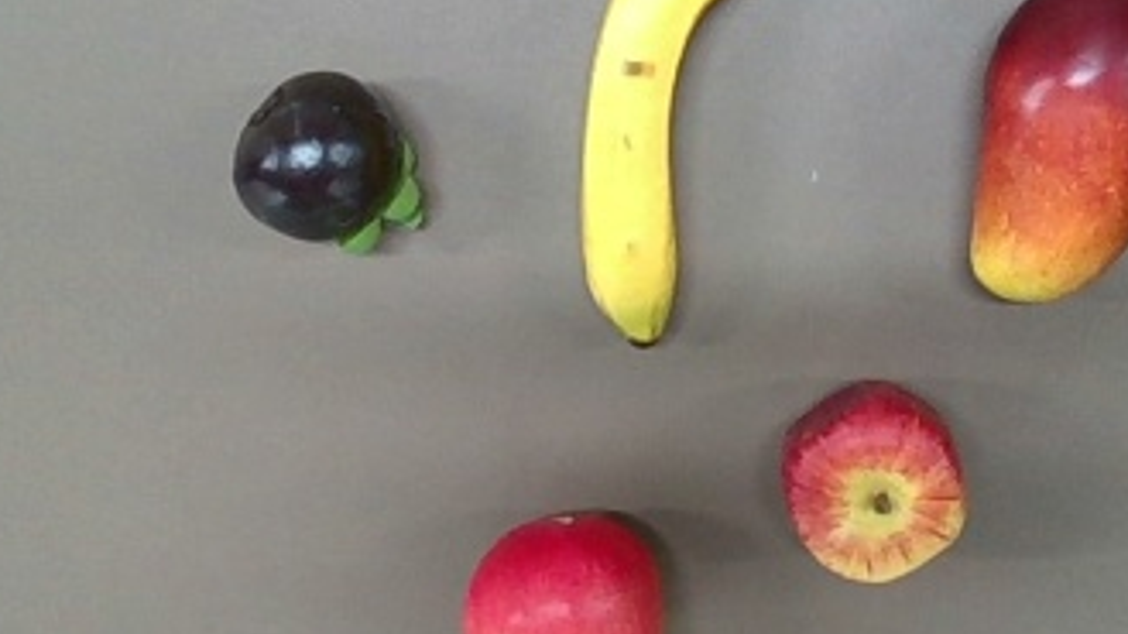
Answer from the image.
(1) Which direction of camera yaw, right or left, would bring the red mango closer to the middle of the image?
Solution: Right
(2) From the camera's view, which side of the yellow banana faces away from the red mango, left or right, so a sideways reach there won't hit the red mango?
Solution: Left
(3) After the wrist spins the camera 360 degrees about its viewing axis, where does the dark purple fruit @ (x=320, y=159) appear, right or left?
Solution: Left
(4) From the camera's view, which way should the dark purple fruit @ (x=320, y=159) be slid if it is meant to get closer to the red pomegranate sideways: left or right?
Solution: Right
